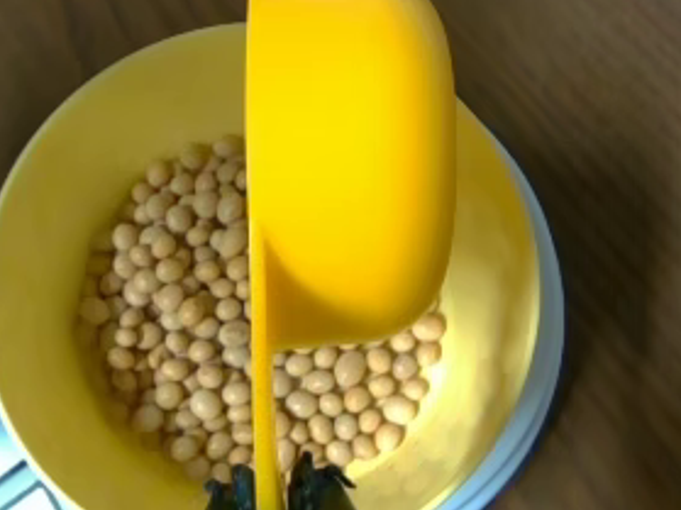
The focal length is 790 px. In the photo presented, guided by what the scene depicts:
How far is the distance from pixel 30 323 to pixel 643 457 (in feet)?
0.571

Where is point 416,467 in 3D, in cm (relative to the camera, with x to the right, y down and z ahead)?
(1.6, 4.6, 17.4)

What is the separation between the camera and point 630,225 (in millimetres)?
257

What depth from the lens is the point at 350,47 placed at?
0.104 meters

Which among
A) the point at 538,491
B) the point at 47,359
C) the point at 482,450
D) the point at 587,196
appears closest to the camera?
the point at 482,450

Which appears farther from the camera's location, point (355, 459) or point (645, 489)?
point (645, 489)

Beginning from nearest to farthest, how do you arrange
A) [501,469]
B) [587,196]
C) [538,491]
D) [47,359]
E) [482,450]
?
[482,450] < [47,359] < [501,469] < [538,491] < [587,196]

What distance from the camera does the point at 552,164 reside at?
26.2 cm

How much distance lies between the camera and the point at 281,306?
10.3 centimetres

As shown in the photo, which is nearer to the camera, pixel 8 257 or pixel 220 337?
pixel 8 257

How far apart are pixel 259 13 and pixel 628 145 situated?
0.188m

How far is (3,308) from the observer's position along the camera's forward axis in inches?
6.62

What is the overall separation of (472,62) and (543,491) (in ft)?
0.456

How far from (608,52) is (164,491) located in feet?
0.662

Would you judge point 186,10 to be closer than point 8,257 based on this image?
No

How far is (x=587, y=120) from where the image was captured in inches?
10.50

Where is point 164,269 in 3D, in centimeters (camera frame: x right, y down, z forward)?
(-4.4, 0.4, 19.3)

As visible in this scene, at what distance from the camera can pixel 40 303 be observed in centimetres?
18.0

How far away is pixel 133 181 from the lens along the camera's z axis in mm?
205

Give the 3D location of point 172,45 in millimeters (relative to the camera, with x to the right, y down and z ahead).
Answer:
(-39, -49, 181)

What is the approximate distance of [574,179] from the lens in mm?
261

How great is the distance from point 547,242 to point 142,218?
109 millimetres
